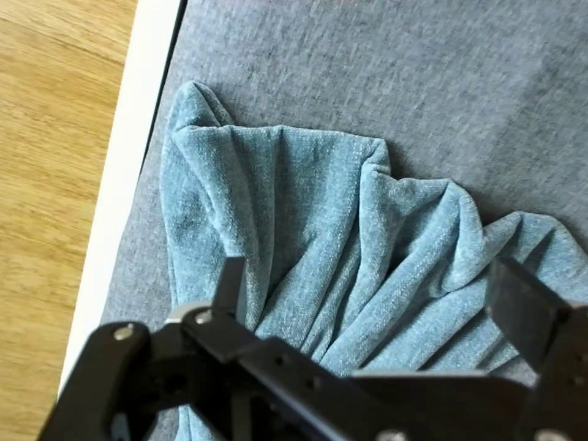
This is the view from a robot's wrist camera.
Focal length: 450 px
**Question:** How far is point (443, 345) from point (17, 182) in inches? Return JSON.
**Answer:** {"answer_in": 33.1}

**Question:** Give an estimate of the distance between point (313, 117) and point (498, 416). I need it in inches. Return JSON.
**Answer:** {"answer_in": 14.2}

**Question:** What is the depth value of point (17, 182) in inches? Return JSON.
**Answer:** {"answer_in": 34.9}

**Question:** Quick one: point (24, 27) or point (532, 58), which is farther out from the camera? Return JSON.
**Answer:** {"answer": "point (24, 27)"}

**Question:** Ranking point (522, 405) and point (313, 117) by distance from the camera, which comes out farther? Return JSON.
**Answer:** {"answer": "point (313, 117)"}

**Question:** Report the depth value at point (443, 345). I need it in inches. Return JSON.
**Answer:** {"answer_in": 20.7}

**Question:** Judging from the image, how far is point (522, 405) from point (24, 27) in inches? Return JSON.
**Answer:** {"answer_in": 37.0}

